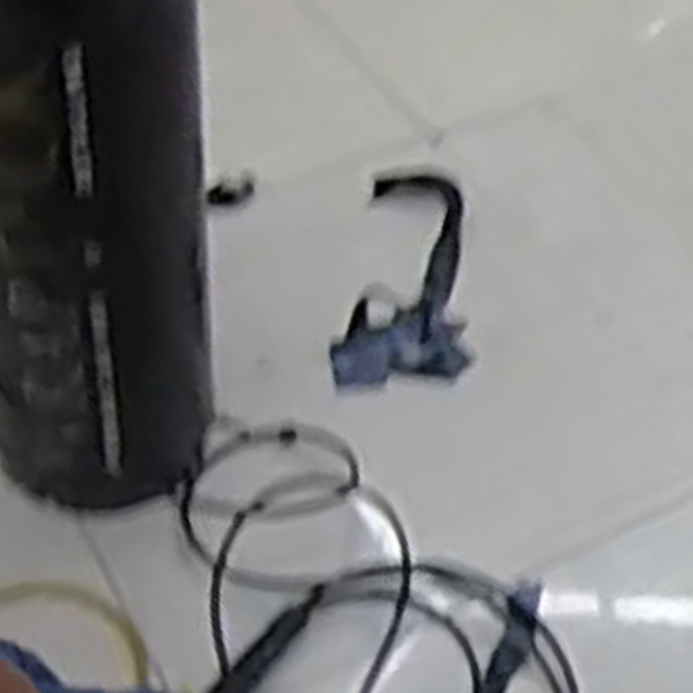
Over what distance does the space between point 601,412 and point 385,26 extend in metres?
0.812

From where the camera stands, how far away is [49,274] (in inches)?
46.82

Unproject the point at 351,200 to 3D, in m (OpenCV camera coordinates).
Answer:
(0.006, -0.175, 1.739)

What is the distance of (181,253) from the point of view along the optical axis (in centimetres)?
127.5

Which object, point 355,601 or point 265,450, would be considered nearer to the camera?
point 355,601

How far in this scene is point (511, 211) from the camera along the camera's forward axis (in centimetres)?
168.6

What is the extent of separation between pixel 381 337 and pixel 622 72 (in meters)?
0.688

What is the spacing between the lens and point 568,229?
167.6cm

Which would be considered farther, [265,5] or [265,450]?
[265,5]

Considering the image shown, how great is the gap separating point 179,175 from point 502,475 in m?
0.476

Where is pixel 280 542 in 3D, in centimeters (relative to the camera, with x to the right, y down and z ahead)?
(-5.8, 17.4, 130.7)

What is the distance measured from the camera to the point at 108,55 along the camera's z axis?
43.38 inches

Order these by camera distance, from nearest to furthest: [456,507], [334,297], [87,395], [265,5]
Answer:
1. [87,395]
2. [456,507]
3. [334,297]
4. [265,5]

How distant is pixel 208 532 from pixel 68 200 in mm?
330

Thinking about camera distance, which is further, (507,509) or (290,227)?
(290,227)

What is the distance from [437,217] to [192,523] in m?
0.555

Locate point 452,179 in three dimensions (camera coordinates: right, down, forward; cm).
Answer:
(12.5, -19.7, 170.2)

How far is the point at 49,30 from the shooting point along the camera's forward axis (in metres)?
1.046

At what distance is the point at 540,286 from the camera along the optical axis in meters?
1.635

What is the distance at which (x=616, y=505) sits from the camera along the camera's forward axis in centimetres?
143.3

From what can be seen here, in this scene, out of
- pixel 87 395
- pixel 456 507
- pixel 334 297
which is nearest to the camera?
pixel 87 395

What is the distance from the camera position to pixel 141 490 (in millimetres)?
1433

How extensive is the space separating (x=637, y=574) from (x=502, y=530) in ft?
0.445
